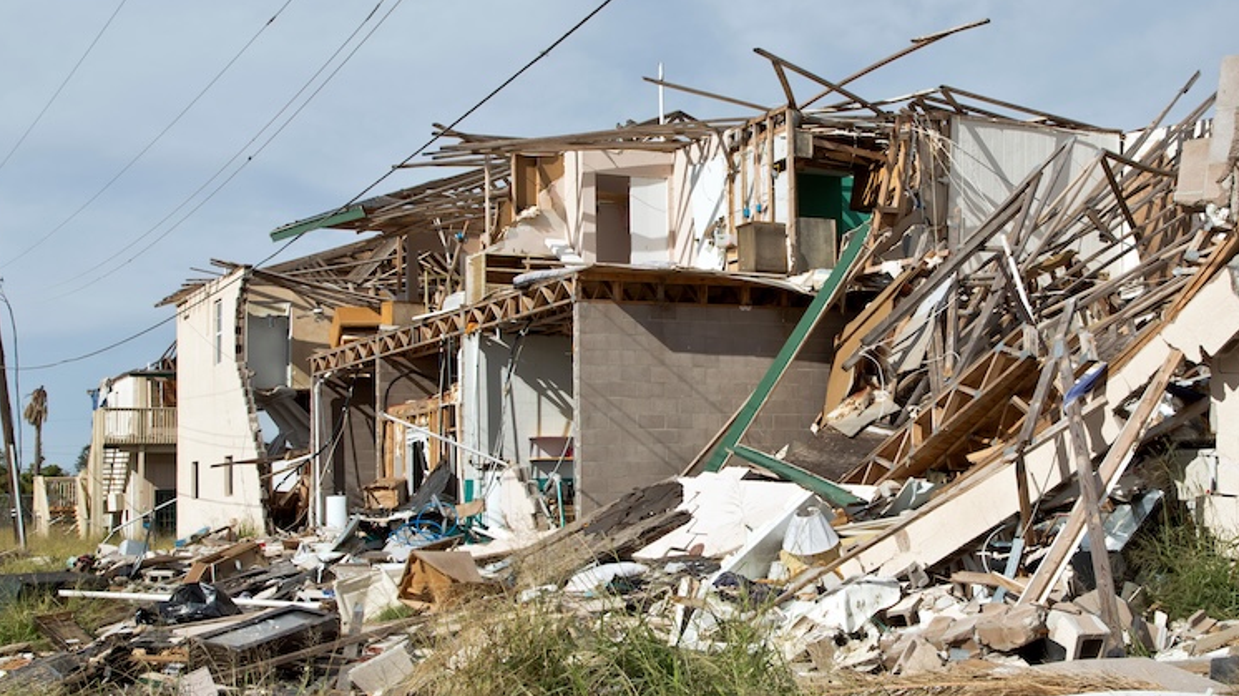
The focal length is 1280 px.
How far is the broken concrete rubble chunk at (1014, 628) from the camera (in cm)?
715.2
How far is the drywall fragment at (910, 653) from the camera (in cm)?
733.2
